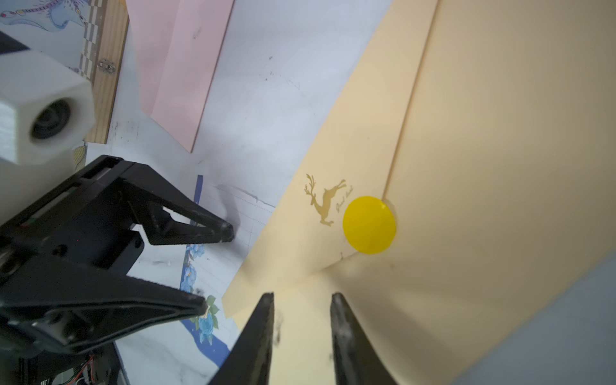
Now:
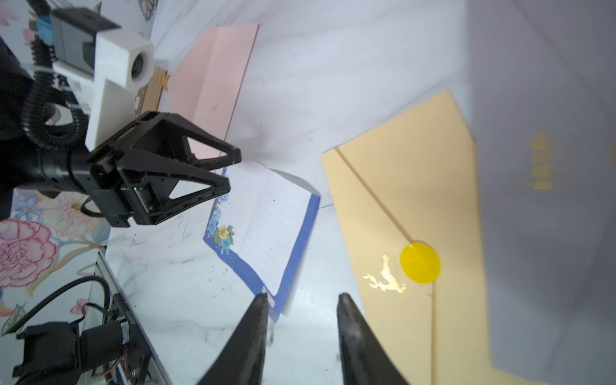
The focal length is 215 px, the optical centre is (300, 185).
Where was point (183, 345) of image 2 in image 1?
[155, 371]
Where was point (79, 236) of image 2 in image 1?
hidden
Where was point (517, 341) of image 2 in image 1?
out of view
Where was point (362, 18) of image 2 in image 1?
out of view
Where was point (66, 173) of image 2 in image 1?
moved
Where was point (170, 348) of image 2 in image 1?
[141, 367]
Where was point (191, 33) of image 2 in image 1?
out of view
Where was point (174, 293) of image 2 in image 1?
hidden
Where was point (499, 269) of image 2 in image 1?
out of view
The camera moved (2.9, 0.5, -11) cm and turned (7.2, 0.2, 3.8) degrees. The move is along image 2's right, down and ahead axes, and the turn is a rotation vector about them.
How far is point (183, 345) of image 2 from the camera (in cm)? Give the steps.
Same point in image 1: (155, 371)
Lens distortion: small, but non-square pixels can throw off triangulation
Depth by eye ≈ 31.4 cm
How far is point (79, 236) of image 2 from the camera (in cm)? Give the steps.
Same point in image 1: hidden, so can't triangulate
Depth by eye ≈ 58.6 cm
